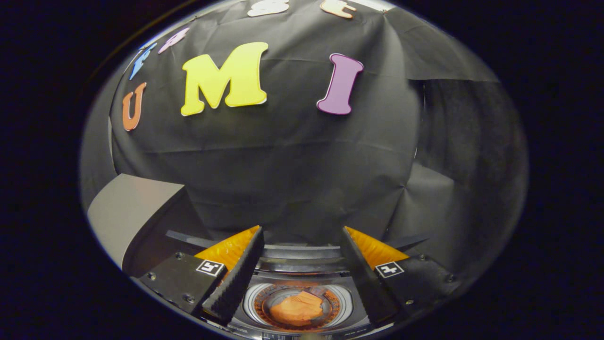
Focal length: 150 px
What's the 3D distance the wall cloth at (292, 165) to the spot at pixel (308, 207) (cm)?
28.5

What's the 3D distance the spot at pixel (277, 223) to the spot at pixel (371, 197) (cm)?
52.4

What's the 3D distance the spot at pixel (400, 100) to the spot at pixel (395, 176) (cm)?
35.9

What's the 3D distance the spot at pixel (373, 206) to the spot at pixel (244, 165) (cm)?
61.0

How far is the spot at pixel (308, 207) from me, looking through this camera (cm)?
76.1

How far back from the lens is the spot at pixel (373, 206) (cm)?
65.2

